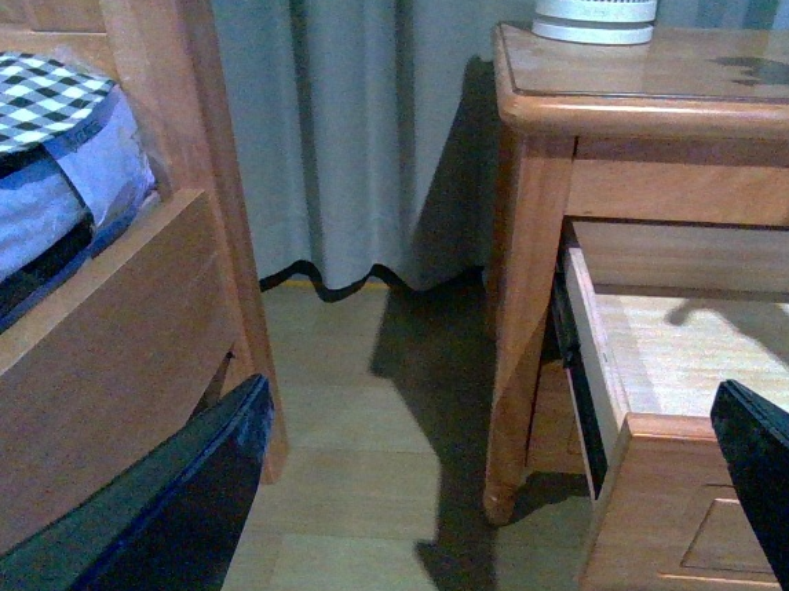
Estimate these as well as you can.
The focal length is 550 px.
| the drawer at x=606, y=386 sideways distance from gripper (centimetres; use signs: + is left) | -7.3 |
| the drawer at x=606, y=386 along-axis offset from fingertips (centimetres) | 13.0 |
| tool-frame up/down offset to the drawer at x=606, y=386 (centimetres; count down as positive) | 10.8 |
